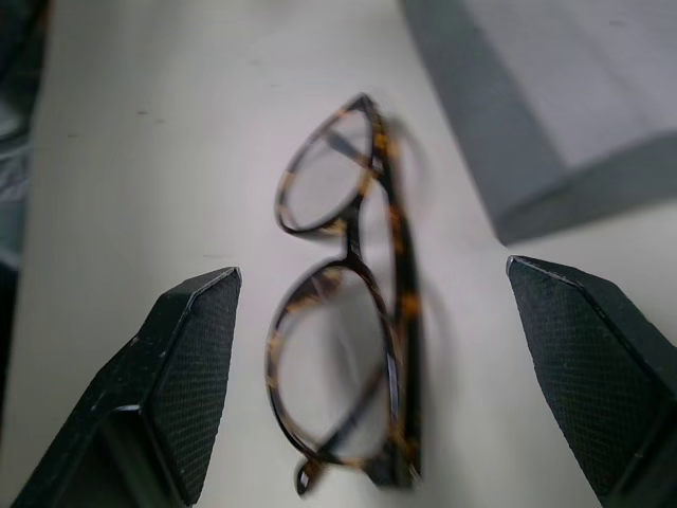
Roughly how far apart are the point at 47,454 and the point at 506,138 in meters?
0.154

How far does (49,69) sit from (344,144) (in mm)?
195

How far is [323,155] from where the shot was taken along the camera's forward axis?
0.543 feet

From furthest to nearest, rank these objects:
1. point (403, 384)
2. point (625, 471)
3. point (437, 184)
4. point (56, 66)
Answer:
point (56, 66)
point (437, 184)
point (403, 384)
point (625, 471)

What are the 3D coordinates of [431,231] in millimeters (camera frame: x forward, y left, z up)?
(140, -32, 7)

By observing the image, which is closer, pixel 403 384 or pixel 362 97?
pixel 403 384

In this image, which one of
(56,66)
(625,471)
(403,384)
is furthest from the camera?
(56,66)

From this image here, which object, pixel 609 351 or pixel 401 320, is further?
pixel 401 320

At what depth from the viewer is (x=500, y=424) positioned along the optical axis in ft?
0.349

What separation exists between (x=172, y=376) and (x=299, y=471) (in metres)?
0.064

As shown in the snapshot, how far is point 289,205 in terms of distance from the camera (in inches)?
6.17

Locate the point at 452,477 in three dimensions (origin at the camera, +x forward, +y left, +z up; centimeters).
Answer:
(10.4, -2.9, -5.6)

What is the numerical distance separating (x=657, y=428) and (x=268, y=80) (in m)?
0.188

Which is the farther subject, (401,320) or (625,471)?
(401,320)

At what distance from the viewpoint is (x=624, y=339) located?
6.4 cm

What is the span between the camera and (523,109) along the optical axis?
0.511 ft

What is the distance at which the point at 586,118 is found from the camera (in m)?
0.148

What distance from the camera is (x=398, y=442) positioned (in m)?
0.100

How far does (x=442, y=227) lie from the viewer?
0.139 meters

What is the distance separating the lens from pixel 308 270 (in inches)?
5.58

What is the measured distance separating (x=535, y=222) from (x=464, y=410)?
0.062 m

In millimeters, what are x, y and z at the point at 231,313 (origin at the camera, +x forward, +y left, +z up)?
(93, 23, -14)
